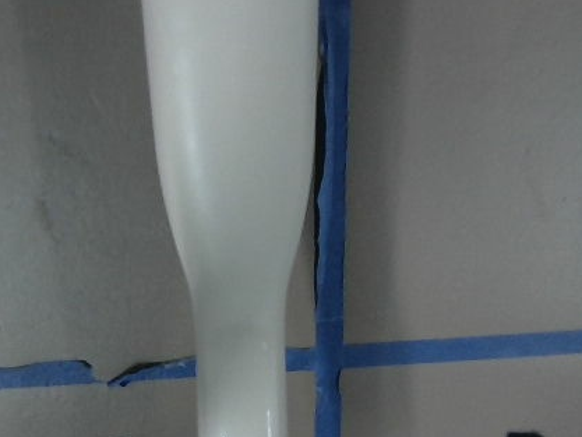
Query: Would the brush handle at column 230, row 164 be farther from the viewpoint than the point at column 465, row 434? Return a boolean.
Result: false
